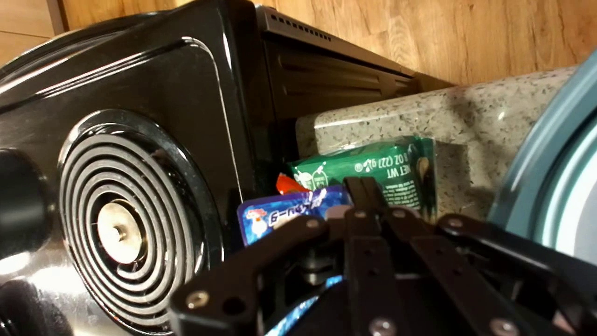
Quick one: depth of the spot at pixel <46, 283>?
Somewhere near 428 mm.
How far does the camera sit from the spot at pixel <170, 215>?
287 mm, roughly.
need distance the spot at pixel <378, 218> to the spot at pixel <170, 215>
My estimate is 208 mm.
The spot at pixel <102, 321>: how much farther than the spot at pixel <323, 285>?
259 mm.
